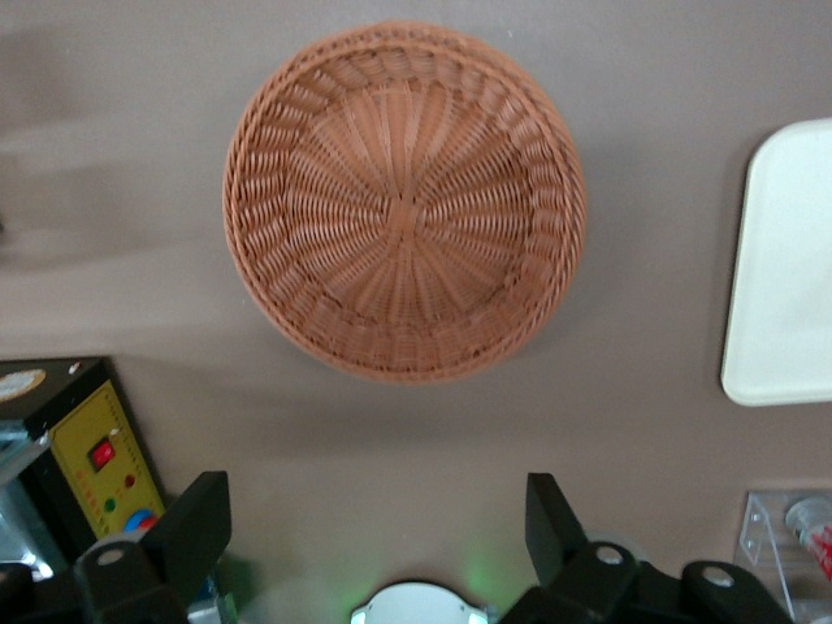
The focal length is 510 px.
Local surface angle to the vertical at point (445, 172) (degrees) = 90°
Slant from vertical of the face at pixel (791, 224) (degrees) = 89°
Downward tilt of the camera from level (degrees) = 65°
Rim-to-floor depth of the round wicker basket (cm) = 4.6 cm
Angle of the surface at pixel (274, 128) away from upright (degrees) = 30°
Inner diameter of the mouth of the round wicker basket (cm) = 27.4 cm
